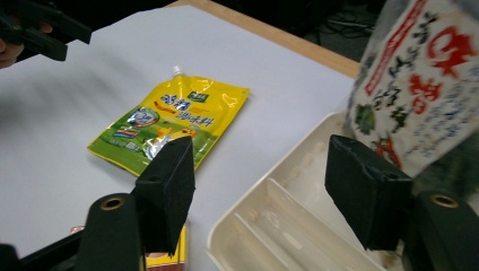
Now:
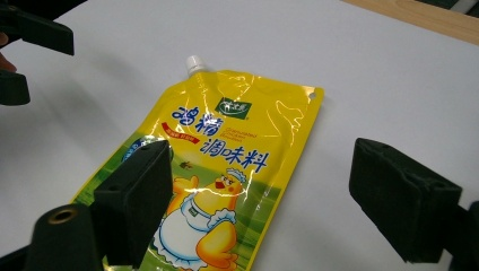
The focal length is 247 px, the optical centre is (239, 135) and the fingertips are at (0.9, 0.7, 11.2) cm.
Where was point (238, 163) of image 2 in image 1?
[196, 123]
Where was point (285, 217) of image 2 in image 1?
[218, 151]
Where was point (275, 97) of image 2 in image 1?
[223, 92]
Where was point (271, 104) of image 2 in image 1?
[220, 95]
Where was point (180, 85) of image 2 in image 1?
[167, 82]
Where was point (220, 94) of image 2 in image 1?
[191, 89]
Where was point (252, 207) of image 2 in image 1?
[201, 142]
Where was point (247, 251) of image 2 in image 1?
[195, 162]
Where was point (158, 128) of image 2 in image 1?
[151, 104]
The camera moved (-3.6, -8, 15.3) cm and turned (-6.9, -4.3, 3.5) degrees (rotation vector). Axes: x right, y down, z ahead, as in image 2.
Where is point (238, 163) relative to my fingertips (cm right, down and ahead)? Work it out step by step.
In image 1: (196, 123)
Lens distortion: small
Corrected for the turn = (196, 123) rotated by (6.9, 4.3, -3.5) degrees = (213, 95)
Parallax in y = 95 - 163 = -68 px
Pixels from centre = 95 - 135 = -40 px
Depth = (focal length * move down - pixels from centre * move ahead) / parallax = (247 * (-8) - (-40) * 15.3) / (-68) = (-1976 - (-612)) / (-68) = -1364 / (-68) = 20.1 cm
Right of the camera = (x - centre x) * depth / focal length = (238 - 239) * 20.1 / 247 = -0.1 cm
Down from the camera = (y - centre y) * depth / focal length = (163 - 135) * 20.1 / 247 = 2.3 cm
Offset = (right, down, depth) - fingertips = (-0.1, 2.3, 20.1) - (0.9, 0.7, 11.2) = (-1.0, 1.6, 8.9) cm
Between the fingers? no
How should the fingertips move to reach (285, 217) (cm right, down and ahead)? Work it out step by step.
In image 1: (218, 151)
Lens distortion: small
Corrected for the turn = (218, 151) rotated by (6.9, 4.3, -3.5) degrees = (237, 122)
Parallax in y = 122 - 217 = -95 px
Pixels from centre = 122 - 135 = -13 px
Depth = (focal length * move down - pixels from centre * move ahead) / parallax = (247 * (-8) - (-13) * 15.3) / (-95) = (-1976 - (-198.9)) / (-95) = -1777.1 / (-95) = 18.7 cm
Right of the camera = (x - centre x) * depth / focal length = (285 - 239) * 18.7 / 247 = 3.5 cm
Down from the camera = (y - centre y) * depth / focal length = (217 - 135) * 18.7 / 247 = 6.2 cm
Offset = (right, down, depth) - fingertips = (3.5, 6.2, 18.7) - (0.9, 0.7, 11.2) = (2.6, 5.5, 7.5) cm
Between the fingers? no
